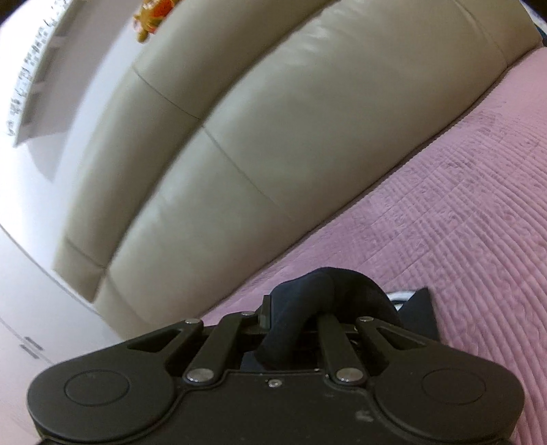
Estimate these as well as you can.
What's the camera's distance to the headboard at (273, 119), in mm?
The headboard at (273, 119) appears at a camera distance of 482 millimeters.
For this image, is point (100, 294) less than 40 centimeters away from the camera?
no
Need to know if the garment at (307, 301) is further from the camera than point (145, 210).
no
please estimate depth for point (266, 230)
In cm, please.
Along the camera's viewing axis, point (266, 230) is 57.9 centimeters out.
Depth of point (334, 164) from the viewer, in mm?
Point (334, 164) is at a depth of 506 millimeters.
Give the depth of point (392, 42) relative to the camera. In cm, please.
From the viewpoint of this photo, point (392, 42) is 36.1 centimeters away.
